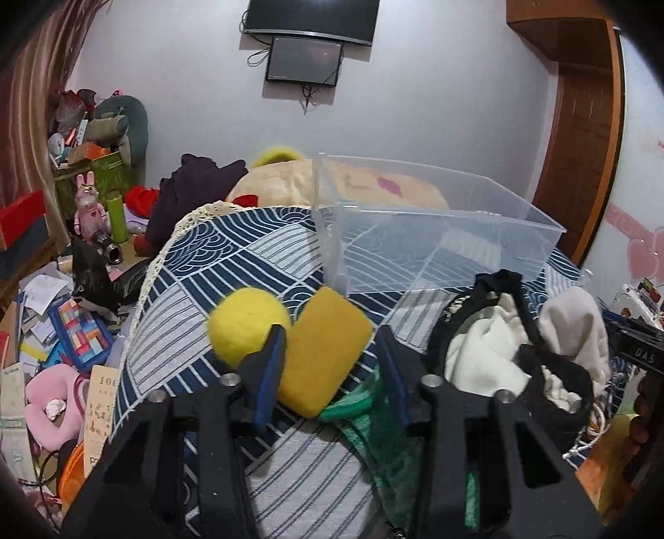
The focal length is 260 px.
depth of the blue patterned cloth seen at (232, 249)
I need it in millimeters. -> around 236mm
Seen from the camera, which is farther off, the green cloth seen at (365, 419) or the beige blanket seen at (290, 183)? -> the beige blanket
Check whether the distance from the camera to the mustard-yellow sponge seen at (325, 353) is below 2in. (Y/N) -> N
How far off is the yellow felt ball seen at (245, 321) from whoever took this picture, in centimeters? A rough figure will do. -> around 12cm
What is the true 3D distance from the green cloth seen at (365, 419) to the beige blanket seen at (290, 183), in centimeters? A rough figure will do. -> around 66cm
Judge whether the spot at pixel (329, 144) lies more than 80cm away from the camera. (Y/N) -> Y
